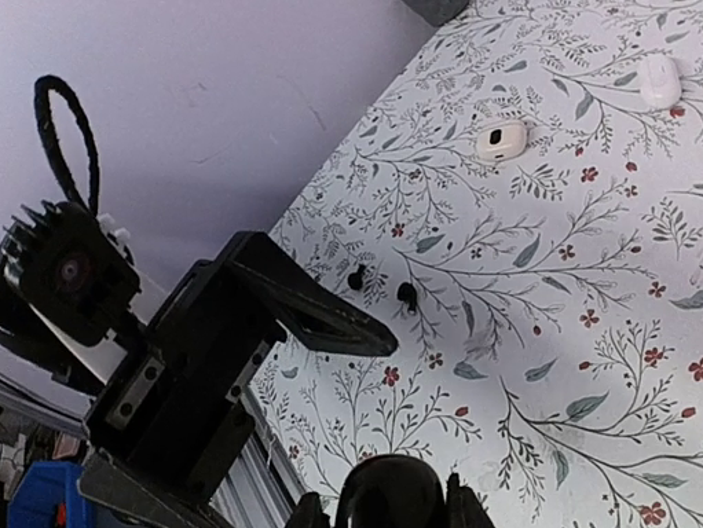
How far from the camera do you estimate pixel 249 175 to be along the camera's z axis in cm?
71.6

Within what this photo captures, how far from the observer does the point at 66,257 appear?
13.7 cm

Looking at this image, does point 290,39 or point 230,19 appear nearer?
point 230,19

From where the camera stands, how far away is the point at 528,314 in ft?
1.130

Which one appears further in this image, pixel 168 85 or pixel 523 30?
pixel 168 85

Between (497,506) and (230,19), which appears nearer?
(497,506)

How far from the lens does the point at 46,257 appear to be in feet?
0.428

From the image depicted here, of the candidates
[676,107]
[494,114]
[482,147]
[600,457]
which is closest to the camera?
[600,457]

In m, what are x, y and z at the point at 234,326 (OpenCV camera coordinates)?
(-0.054, 0.028, 0.210)

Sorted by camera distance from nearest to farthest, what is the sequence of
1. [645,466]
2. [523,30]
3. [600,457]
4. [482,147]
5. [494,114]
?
[645,466] → [600,457] → [482,147] → [494,114] → [523,30]

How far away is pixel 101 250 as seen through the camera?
15.0 cm

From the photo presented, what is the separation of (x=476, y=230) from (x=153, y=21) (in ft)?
1.683

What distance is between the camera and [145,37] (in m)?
0.558

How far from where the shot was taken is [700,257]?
0.266m

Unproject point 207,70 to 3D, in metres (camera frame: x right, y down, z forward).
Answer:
(-0.211, -0.278, 0.620)

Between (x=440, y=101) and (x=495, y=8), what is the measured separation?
0.646 feet

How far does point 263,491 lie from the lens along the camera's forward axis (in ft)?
1.422

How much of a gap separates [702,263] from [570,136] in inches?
7.33

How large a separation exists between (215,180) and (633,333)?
1.977ft

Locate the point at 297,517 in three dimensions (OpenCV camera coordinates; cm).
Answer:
(-1.1, 4.7, 7.9)

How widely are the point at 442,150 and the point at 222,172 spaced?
1.142ft

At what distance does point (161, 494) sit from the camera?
0.148m

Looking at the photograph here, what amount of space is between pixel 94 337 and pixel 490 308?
0.986 ft
